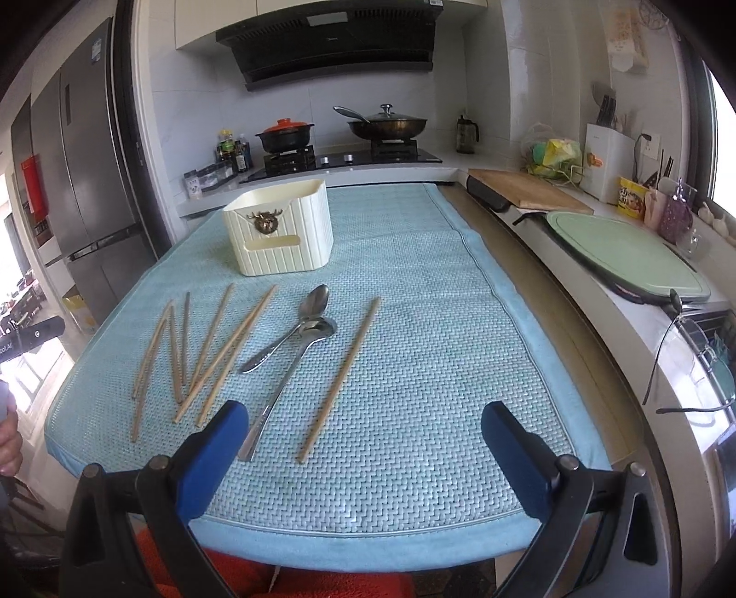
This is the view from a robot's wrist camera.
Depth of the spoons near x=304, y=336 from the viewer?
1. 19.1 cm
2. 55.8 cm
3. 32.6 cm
3.
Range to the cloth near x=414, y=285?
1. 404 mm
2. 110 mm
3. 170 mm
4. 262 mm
1.
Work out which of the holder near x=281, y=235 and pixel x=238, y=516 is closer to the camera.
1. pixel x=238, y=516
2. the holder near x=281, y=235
1.
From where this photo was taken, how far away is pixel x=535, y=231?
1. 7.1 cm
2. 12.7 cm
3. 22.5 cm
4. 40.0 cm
4.
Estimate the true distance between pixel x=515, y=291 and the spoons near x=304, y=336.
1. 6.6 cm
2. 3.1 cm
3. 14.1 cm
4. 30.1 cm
4.
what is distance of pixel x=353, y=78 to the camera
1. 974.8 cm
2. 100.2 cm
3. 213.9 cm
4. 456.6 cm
2.
